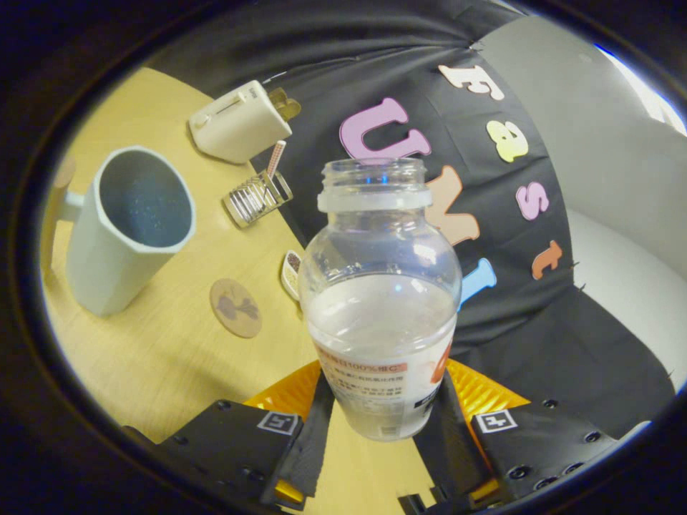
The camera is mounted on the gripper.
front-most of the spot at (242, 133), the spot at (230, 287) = spot at (230, 287)
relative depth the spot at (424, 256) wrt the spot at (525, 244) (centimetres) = -80.6
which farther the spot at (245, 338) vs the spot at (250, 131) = spot at (250, 131)
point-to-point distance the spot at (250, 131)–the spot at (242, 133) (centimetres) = 1.6
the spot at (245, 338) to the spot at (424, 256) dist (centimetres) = 21.8
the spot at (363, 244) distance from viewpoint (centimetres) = 7.7
